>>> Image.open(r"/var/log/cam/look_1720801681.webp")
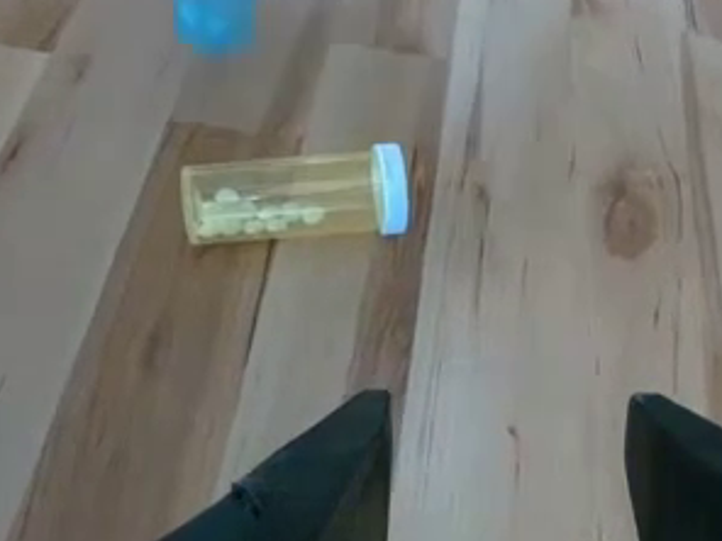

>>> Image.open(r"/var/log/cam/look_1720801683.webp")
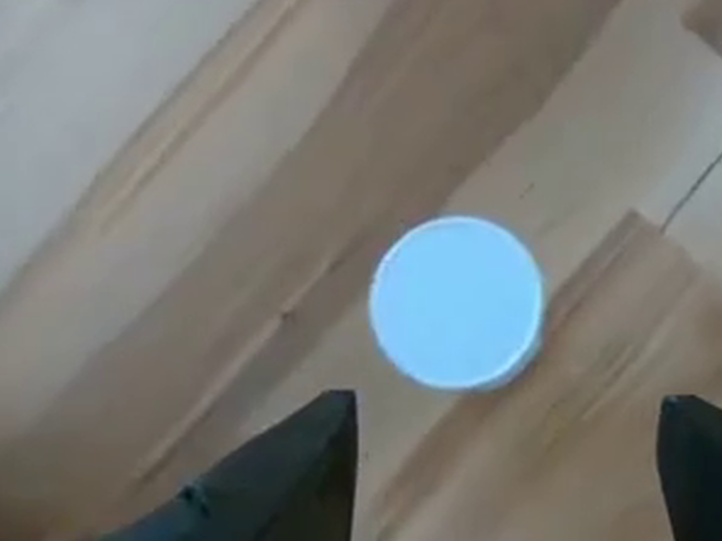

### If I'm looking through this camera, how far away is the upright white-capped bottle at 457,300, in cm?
12.2 centimetres

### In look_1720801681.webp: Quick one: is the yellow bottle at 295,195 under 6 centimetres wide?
yes

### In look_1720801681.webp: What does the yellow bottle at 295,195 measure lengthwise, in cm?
6.6 centimetres

